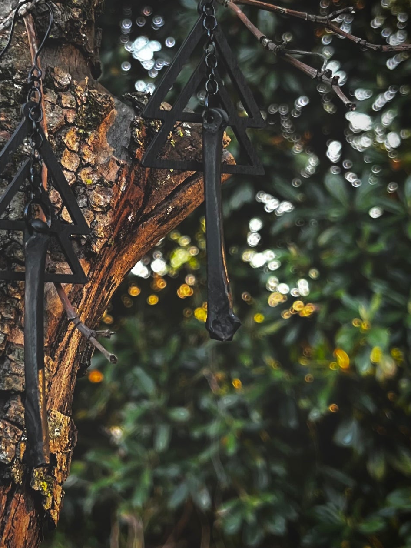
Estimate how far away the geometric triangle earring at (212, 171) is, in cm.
49.5
